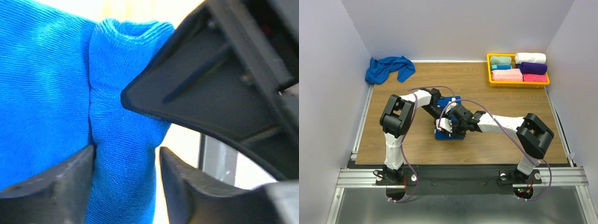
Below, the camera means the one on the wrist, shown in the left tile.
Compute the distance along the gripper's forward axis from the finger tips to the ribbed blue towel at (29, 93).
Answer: 0.010 m.
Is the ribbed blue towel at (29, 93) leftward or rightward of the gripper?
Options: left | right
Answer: left
